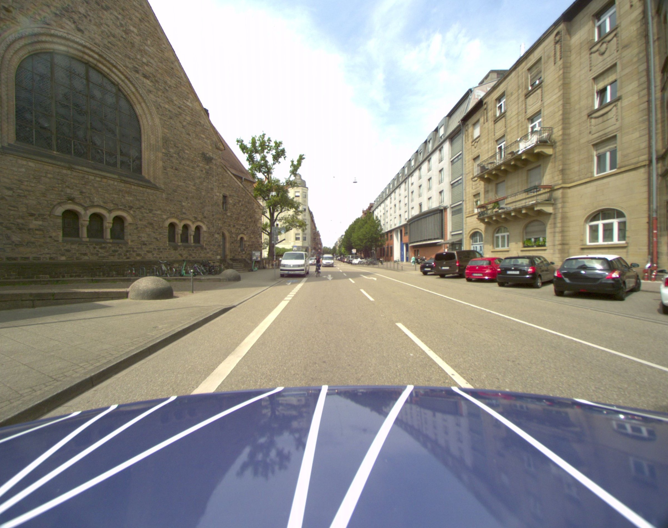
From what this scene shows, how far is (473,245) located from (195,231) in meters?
25.9

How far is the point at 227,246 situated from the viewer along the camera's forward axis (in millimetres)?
23101

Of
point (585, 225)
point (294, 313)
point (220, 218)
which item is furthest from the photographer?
point (220, 218)

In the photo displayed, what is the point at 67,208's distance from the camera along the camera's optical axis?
39.7 feet

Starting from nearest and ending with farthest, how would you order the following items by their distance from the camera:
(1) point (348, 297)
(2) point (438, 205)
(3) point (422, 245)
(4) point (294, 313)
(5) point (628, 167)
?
(4) point (294, 313)
(1) point (348, 297)
(5) point (628, 167)
(2) point (438, 205)
(3) point (422, 245)

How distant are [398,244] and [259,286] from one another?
151 feet

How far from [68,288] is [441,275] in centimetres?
2043

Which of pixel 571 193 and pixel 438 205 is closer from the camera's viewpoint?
pixel 571 193

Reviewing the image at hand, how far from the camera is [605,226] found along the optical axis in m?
14.3

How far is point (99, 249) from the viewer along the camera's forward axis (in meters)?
13.4

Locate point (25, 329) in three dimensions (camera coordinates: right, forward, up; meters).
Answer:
(-6.51, 5.11, -1.39)

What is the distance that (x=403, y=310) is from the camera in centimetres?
781

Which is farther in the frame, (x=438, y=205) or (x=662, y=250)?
(x=438, y=205)

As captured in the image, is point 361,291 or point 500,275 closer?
point 361,291

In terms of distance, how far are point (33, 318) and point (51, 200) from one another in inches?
375

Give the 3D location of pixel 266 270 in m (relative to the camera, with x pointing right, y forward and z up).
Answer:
(-7.34, 26.90, -0.64)

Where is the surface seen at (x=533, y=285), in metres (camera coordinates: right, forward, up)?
(8.83, 11.55, -0.92)

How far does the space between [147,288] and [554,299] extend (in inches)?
575

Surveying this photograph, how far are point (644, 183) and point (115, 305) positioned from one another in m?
22.0

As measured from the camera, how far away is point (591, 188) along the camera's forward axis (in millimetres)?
14322

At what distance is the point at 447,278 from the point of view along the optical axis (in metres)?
18.7

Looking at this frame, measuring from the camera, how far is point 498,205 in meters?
21.4

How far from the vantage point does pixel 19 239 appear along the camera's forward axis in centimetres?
1065
